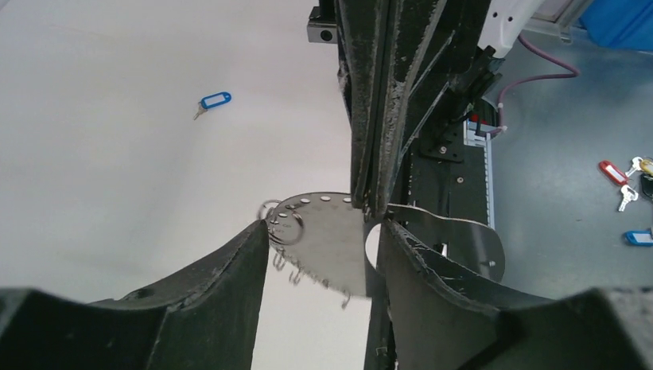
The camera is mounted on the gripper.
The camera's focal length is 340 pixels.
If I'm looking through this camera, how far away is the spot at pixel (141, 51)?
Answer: About 58.4 centimetres.
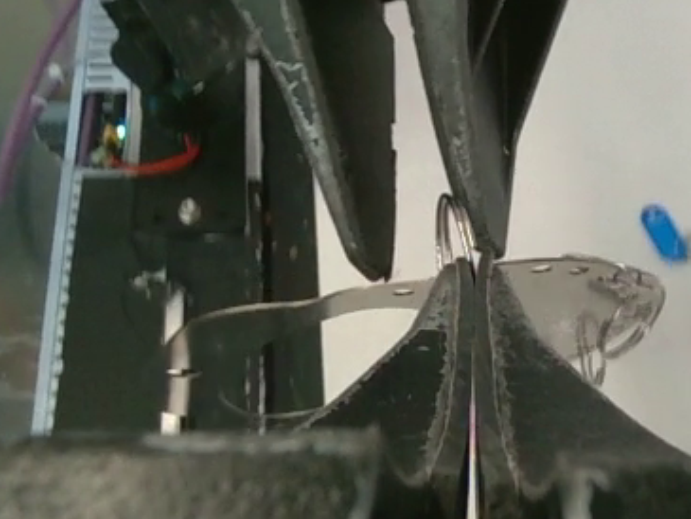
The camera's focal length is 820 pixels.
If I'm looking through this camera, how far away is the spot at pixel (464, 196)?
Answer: About 15.1 centimetres.
